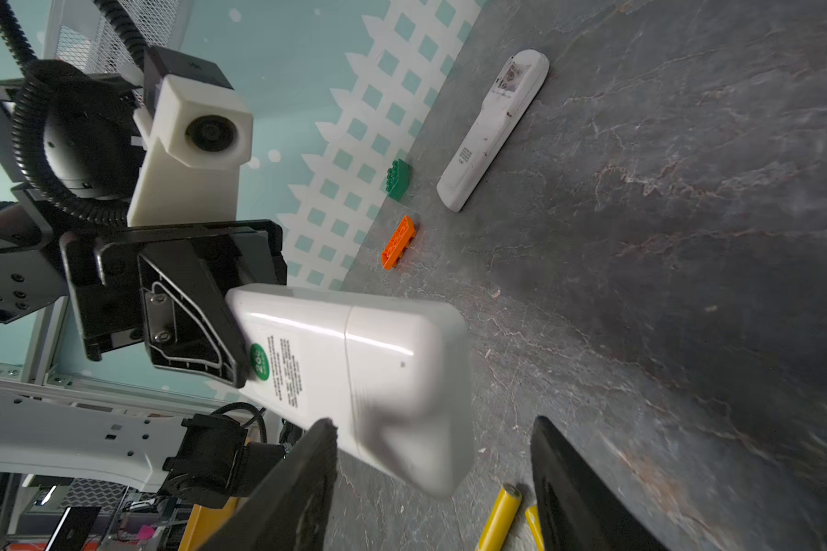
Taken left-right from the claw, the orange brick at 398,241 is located 40 mm to the left.
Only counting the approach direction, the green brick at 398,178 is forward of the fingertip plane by 415 mm.
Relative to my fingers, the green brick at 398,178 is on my left.
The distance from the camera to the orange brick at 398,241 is 392 mm.
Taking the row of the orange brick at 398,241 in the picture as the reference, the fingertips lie below it.
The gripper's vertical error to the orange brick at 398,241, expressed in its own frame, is 66 mm down.
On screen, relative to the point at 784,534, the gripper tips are higher.
